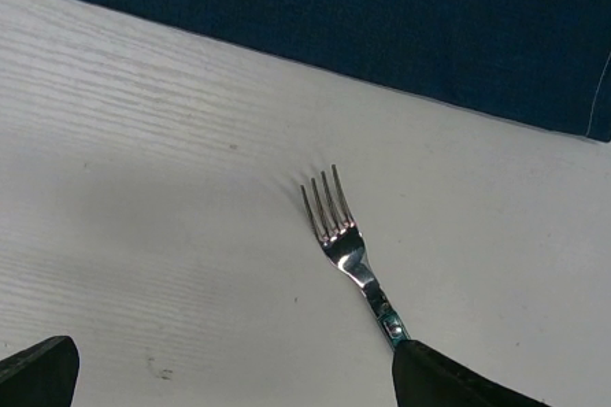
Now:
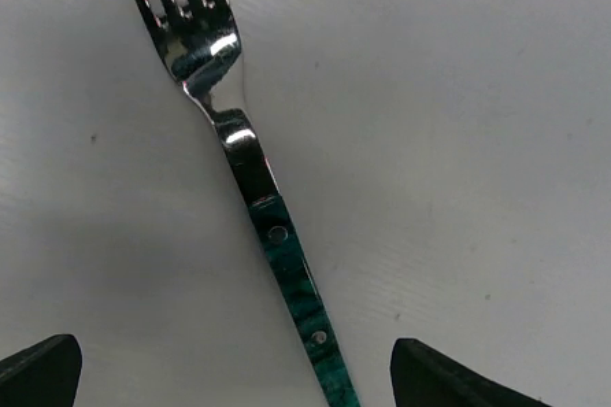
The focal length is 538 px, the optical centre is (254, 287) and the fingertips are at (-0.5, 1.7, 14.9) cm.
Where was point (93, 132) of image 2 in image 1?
[295, 296]
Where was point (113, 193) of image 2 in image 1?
[306, 326]
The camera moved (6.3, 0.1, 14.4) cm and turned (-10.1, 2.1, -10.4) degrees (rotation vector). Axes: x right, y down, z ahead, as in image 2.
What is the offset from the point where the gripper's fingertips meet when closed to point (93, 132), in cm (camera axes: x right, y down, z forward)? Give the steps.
Same point in image 1: (295, 296)
Lens distortion: small
Corrected for the turn = (295, 296) rotated by (10.1, -2.1, 10.4) degrees = (282, 207)
Shift in x = 282 − 93 = 189 px
Pixels from centre = 282 − 254 = 28 px
Depth = (focal length × move right − pixels from centre × move ahead) / shift = (538 × 6.3 − 28 × 14.4) / 189 = (3389.4 − 403.2) / 189 = 2986.2 / 189 = 15.8 cm
Right of the camera = (x − centre x) × depth / focal length = (93 − 254) × 15.8 / 538 = -4.7 cm
Down from the camera = (y − centre y) × depth / focal length = (132 − 287) × 15.8 / 538 = -4.6 cm
Offset = (right, down, depth) − fingertips = (-4.7, -4.6, 15.8) − (-0.5, 1.7, 14.9) = (-4.2, -6.3, 0.9) cm
Between the fingers? no
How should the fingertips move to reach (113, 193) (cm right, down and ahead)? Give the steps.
Same point in image 1: (306, 326)
Lens distortion: small
Corrected for the turn = (306, 326) rotated by (10.1, -2.1, 10.4) degrees = (287, 238)
Shift in x = 287 − 113 = 174 px
Pixels from centre = 287 − 254 = 33 px
Depth = (focal length × move right − pixels from centre × move ahead) / shift = (538 × 6.3 − 33 × 14.4) / 174 = (3389.4 − 475.2) / 174 = 2914.2 / 174 = 16.7 cm
Right of the camera = (x − centre x) × depth / focal length = (113 − 254) × 16.7 / 538 = -4.4 cm
Down from the camera = (y − centre y) × depth / focal length = (193 − 287) × 16.7 / 538 = -2.9 cm
Offset = (right, down, depth) − fingertips = (-4.4, -2.9, 16.7) − (-0.5, 1.7, 14.9) = (-3.9, -4.6, 1.8) cm
Between the fingers? no
